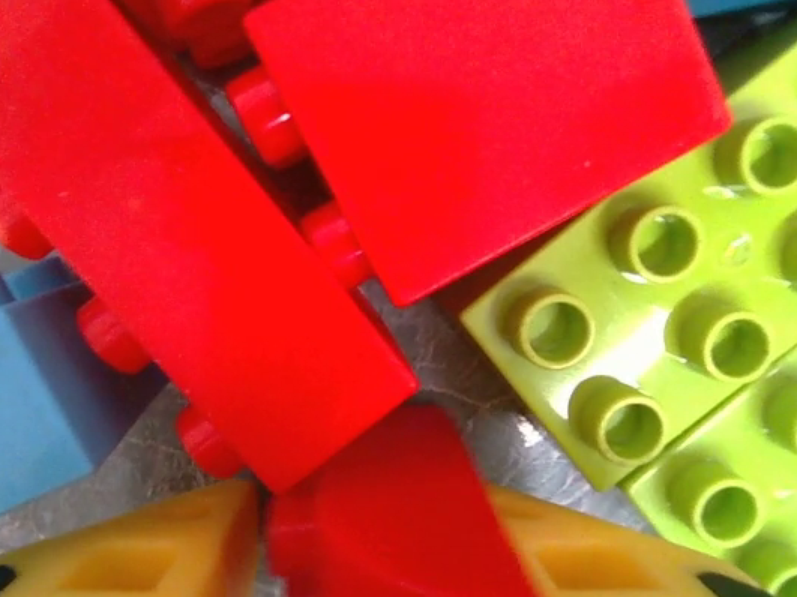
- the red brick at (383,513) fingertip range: 37 mm
